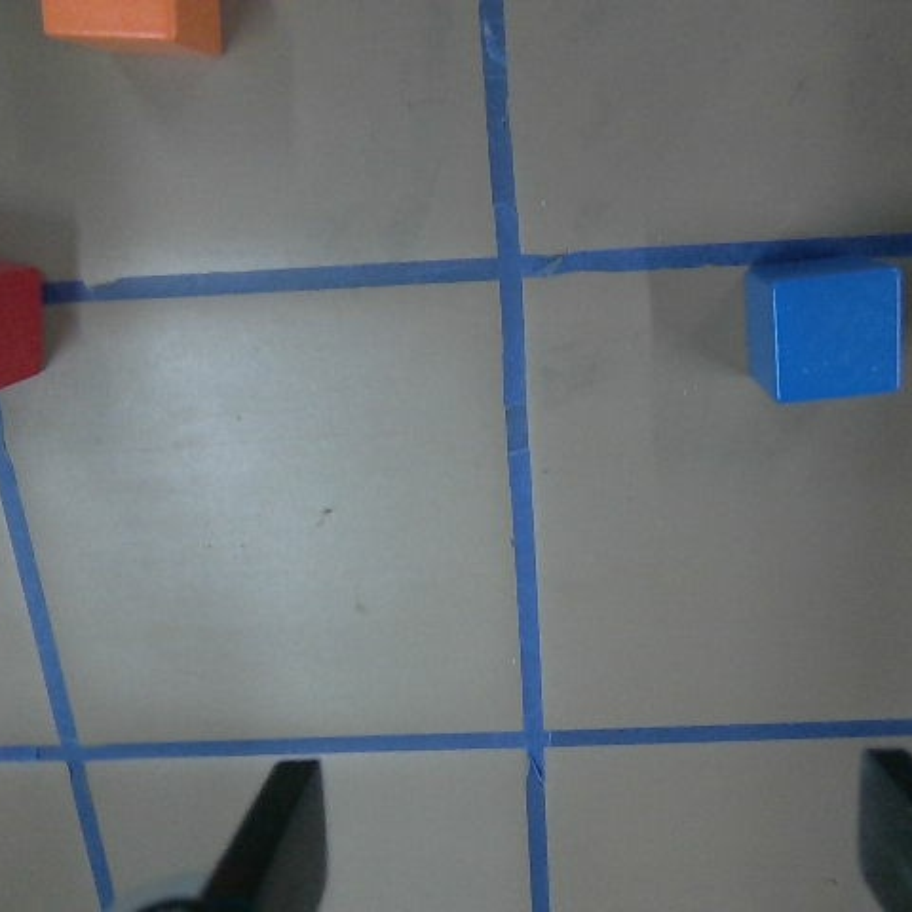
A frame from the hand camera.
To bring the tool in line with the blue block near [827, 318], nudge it right.
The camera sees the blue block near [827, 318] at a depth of 34.0 cm.
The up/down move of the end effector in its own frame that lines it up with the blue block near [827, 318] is 9.3 cm up.
